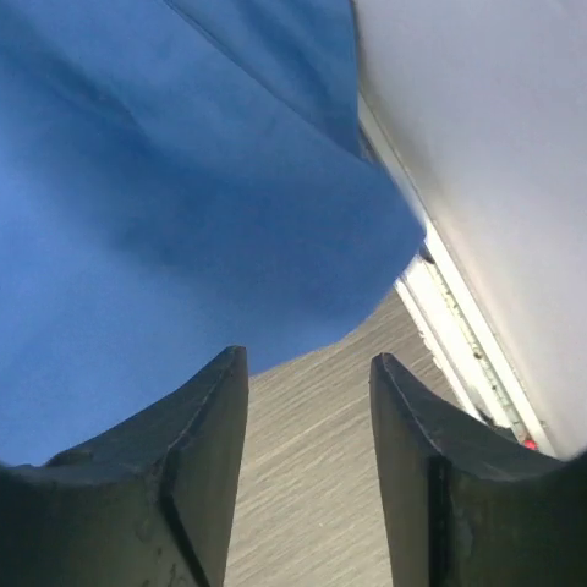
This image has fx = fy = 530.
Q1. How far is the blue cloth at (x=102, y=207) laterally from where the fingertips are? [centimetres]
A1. Something like 9.2 cm to the left.

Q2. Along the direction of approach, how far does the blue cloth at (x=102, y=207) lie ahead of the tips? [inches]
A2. 3.9 in forward.

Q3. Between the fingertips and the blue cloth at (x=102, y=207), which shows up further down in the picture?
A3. The fingertips are further down in the picture.

